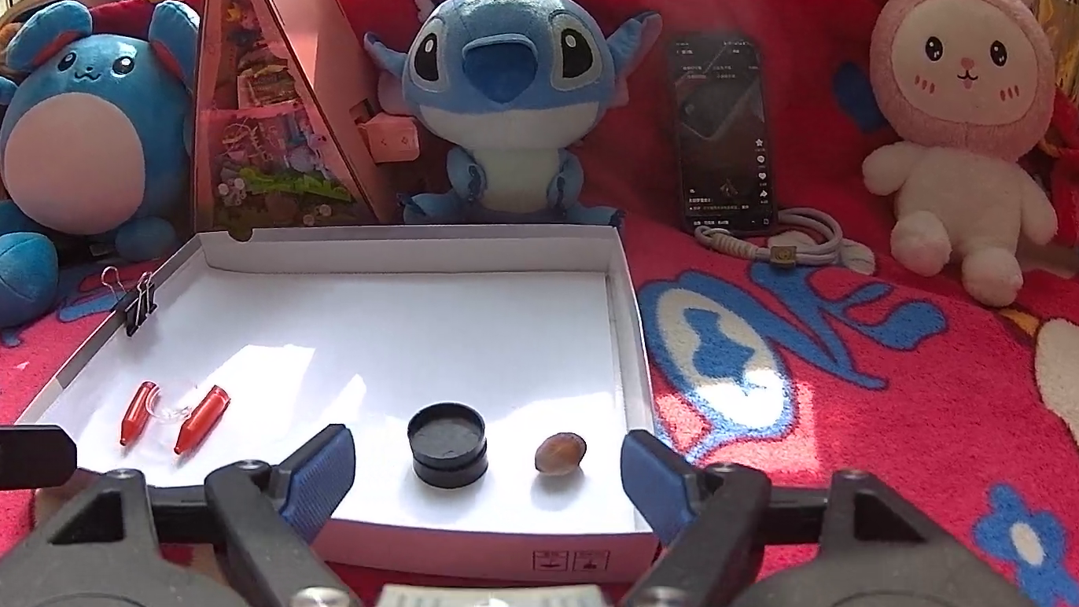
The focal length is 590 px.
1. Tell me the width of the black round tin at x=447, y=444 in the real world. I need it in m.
Approximately 0.033 meters.
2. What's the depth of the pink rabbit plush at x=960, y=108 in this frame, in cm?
That's 31.2 centimeters.
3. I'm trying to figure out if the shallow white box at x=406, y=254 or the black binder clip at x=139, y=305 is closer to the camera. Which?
I'd say the black binder clip.
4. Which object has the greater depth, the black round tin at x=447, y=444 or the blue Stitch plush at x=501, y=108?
the blue Stitch plush
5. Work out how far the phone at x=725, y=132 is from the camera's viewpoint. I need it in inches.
16.7 inches from the camera.
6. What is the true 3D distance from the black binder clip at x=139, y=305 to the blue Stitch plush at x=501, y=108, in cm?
Looks like 26.3 centimeters.
